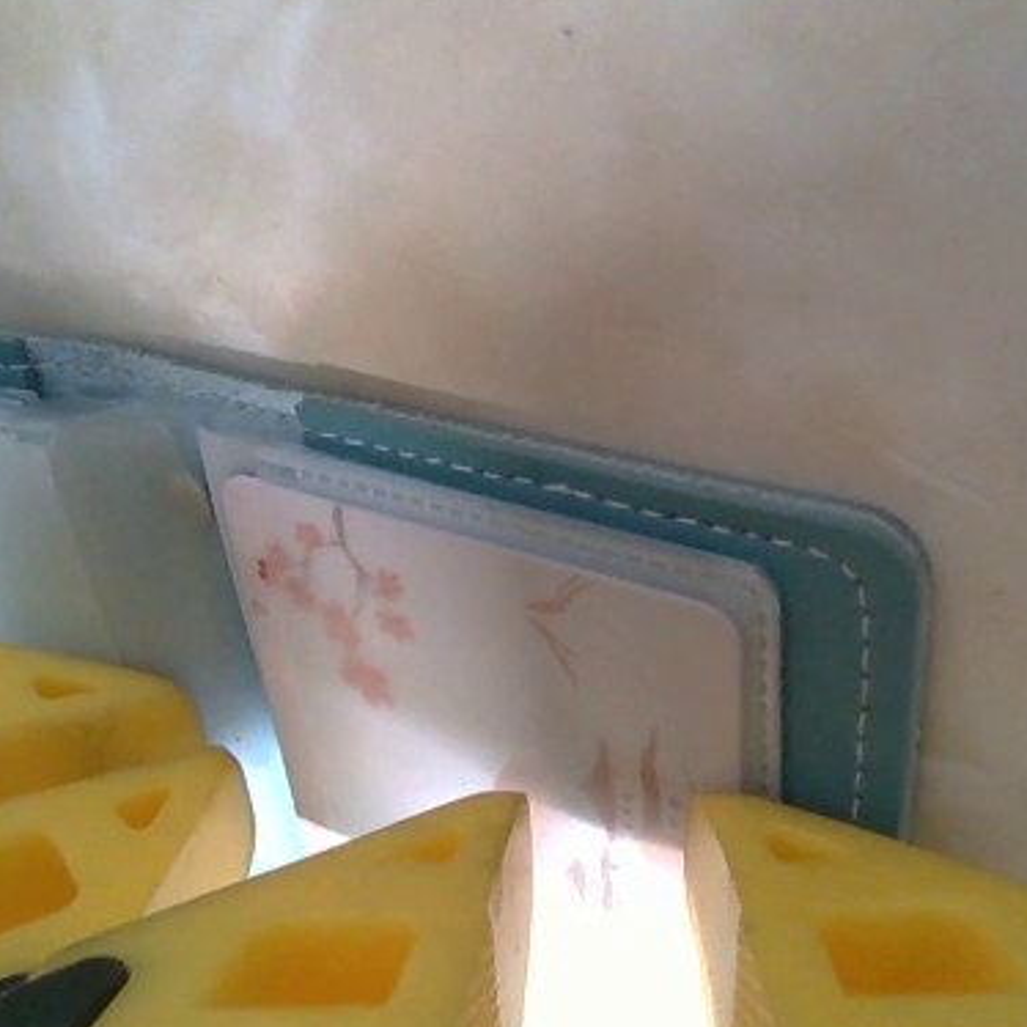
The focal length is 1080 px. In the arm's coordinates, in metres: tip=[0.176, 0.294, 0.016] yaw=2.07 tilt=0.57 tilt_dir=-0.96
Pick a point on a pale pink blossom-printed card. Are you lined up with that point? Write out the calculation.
Pale pink blossom-printed card: at (437, 668)
Spot straight below the gripper: (633, 824)
Gap right in the picture: about -0.021 m
Gap up in the picture: about 0.009 m
Picture right, in the arm's axes = (cos(yaw), sin(yaw)) = (cos(2.07), sin(2.07)) = (-0.479, 0.878)
Picture up, in the arm's axes = (-sin(yaw), cos(yaw)) = (-0.878, -0.479)
Move = gap right * picture right + gap up * picture up = -0.021 * (-0.479, 0.878) + 0.009 * (-0.878, -0.479) = (0.002, -0.023) m
New position = tip + move = (0.176, 0.294) + (0.002, -0.023) = (0.178, 0.271) m
Distance to move = sqrt(0.002^2 + (-0.023)^2) = 0.023 m
Lined up (within 0.02 m)? 0.023 >= 0.02, so no
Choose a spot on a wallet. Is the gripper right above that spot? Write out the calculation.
Wallet: at (413, 602)
Spot straight below the gripper: (633, 824)
Gap right in the picture: about -0.023 m
Gap up in the picture: about 0.016 m
Picture right, in the arm's axes = (cos(yaw), sin(yaw)) = (cos(2.07), sin(2.07)) = (-0.479, 0.878)
Picture up, in the arm's axes = (-sin(yaw), cos(yaw)) = (-0.878, -0.479)
Move = gap right * picture right + gap up * picture up = -0.023 * (-0.479, 0.878) + 0.016 * (-0.878, -0.479) = (-0.003, -0.028) m
New position = tip + move = (0.176, 0.294) + (-0.003, -0.028) = (0.173, 0.266) m
Distance to move = sqrt((-0.003)^2 + (-0.028)^2) = 0.028 m
Lined up (within 0.02 m)? 0.028 >= 0.02, so no
